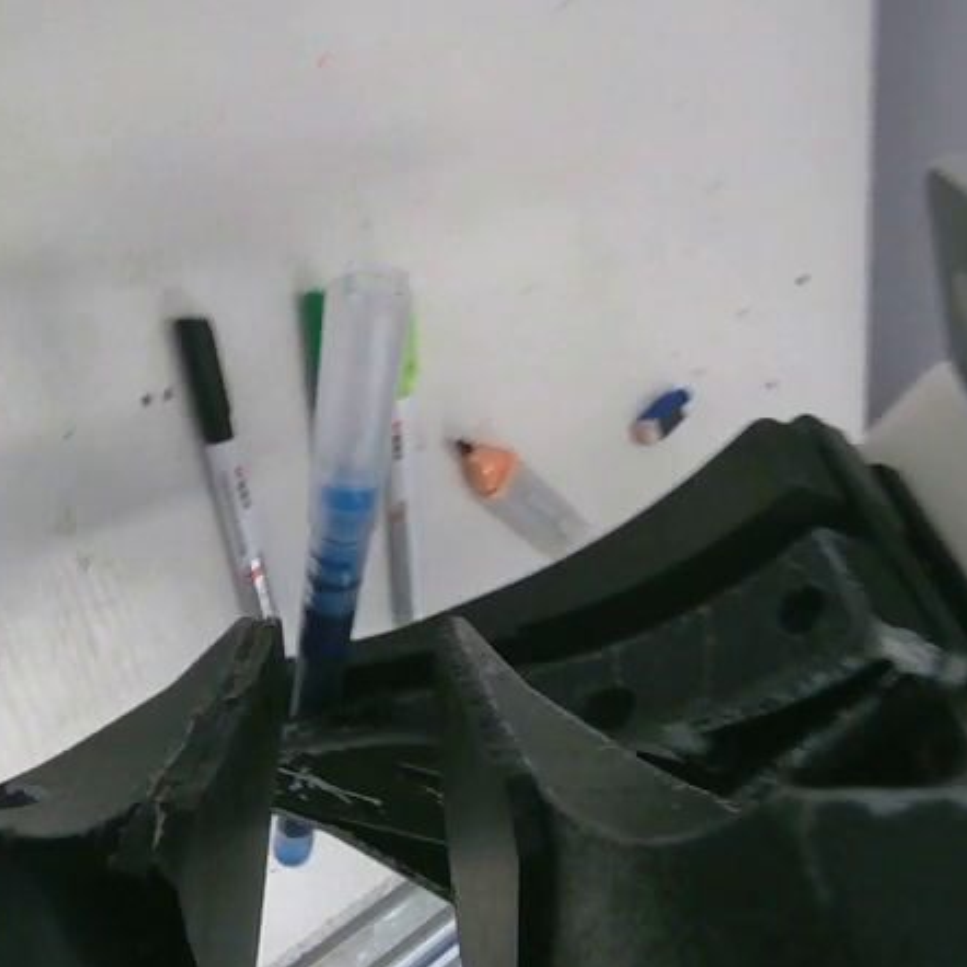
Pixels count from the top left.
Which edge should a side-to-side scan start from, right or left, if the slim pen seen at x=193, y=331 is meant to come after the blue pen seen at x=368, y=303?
right
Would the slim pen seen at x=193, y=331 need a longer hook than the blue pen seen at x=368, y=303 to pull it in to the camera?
yes
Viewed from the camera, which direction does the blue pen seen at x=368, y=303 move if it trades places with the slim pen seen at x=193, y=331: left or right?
left
